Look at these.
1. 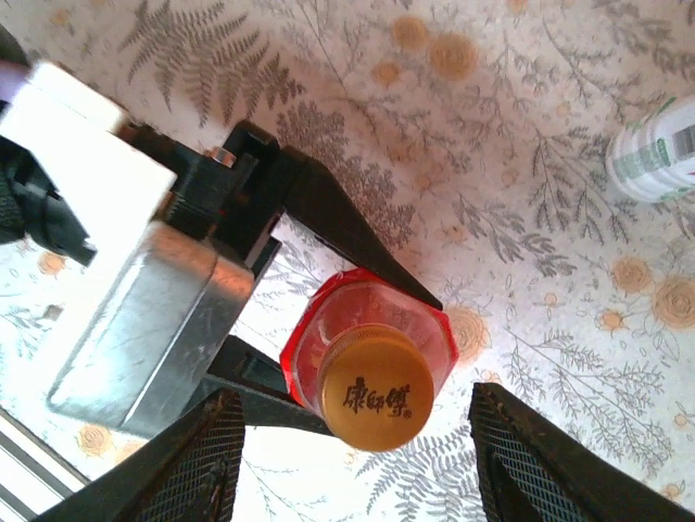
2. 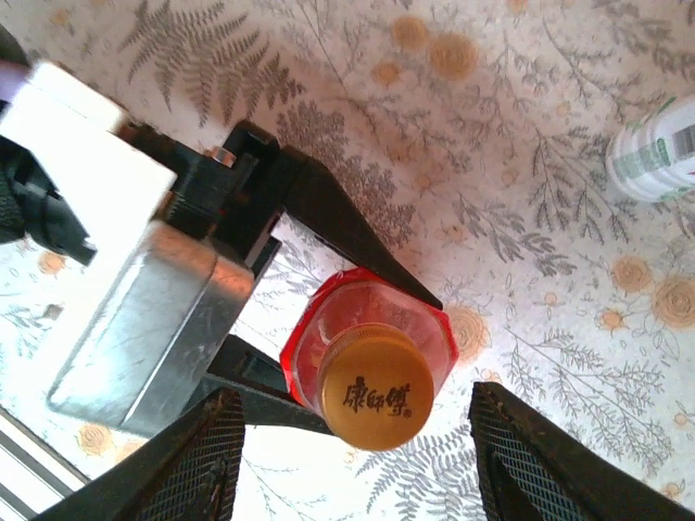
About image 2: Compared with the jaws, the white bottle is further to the right in the image.
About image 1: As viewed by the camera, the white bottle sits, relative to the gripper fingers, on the right.
